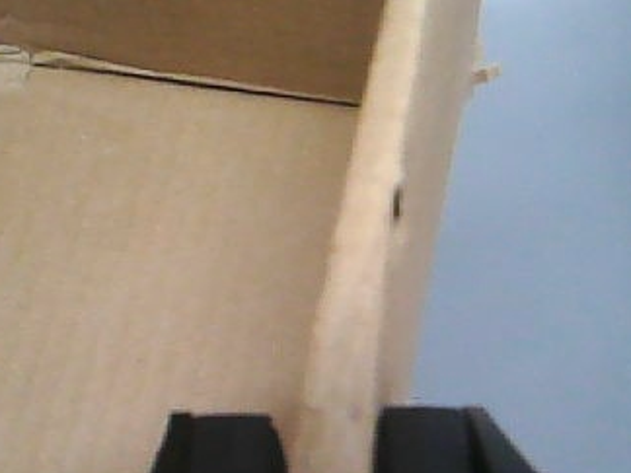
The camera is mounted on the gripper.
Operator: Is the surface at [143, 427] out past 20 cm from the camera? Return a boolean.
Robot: true
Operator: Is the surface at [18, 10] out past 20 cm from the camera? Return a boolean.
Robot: true
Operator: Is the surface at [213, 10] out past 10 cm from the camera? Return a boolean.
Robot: true
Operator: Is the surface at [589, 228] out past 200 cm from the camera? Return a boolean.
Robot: false
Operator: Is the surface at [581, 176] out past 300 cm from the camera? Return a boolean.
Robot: false
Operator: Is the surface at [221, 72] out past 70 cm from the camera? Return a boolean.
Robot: false
